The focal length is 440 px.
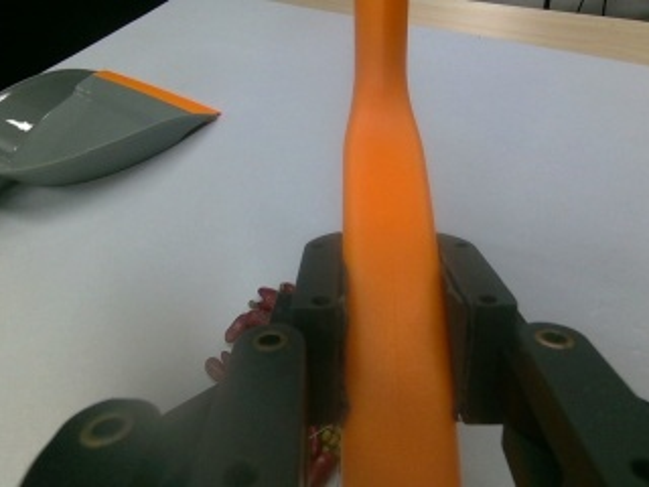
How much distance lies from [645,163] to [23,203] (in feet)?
1.30

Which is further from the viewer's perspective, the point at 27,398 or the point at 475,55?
the point at 475,55

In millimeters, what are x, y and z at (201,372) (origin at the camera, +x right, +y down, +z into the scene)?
(-55, 58, 202)

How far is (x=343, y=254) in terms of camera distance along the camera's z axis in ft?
0.32

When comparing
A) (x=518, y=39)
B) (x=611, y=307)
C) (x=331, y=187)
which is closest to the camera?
(x=611, y=307)

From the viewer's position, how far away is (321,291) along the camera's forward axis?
0.268 ft

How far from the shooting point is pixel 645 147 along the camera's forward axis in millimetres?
231

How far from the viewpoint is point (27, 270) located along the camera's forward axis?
0.900 feet

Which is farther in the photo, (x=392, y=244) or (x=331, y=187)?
(x=331, y=187)

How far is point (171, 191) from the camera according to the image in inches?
11.60

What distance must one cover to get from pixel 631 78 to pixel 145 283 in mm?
322

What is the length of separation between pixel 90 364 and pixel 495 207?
8.56 inches

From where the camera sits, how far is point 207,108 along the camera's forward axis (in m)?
0.35

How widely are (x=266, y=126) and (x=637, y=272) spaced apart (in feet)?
0.80

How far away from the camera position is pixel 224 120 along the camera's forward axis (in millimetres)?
340

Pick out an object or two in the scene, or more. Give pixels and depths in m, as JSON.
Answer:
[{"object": "small hand brush", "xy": [390, 252], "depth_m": 0.089}]

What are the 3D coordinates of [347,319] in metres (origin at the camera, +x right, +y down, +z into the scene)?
(0.005, 0.015, 0.084)

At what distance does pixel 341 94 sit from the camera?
330 millimetres
